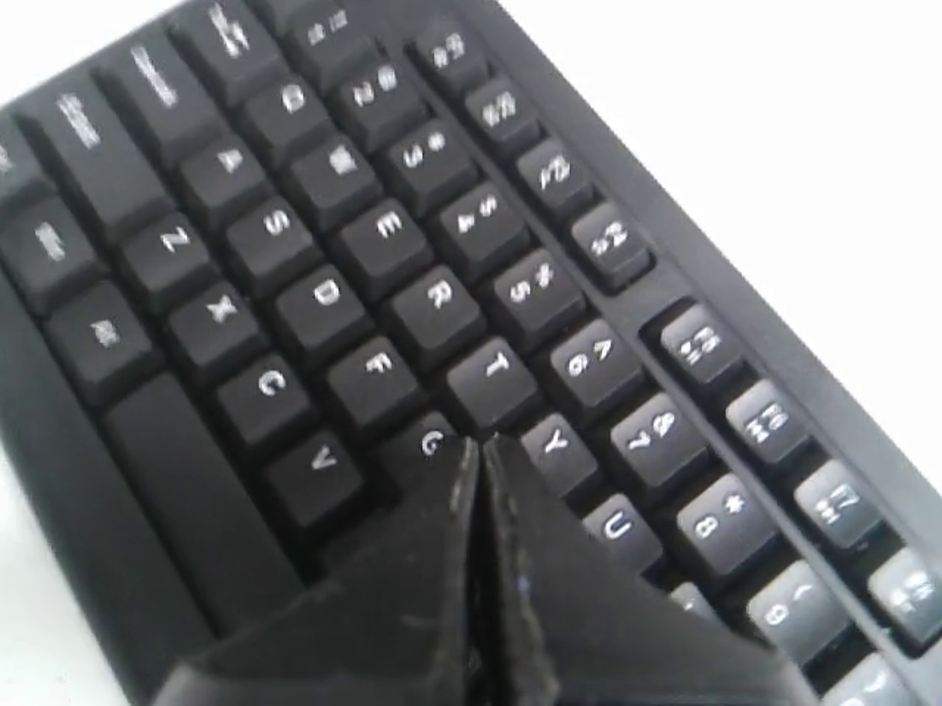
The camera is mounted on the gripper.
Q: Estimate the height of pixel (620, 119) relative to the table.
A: It's 0 centimeters up.
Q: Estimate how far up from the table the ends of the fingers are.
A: I'd estimate 4 centimeters.
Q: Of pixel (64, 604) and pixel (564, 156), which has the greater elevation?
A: Pixel (564, 156) is higher.
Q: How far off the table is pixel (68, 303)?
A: It's 2 centimeters up.
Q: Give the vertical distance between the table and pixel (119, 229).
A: Its height is 2 centimeters.
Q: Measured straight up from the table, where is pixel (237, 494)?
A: It's 2 centimeters up.
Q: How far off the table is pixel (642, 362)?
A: Its height is 2 centimeters.
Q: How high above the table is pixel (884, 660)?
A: It's 3 centimeters up.
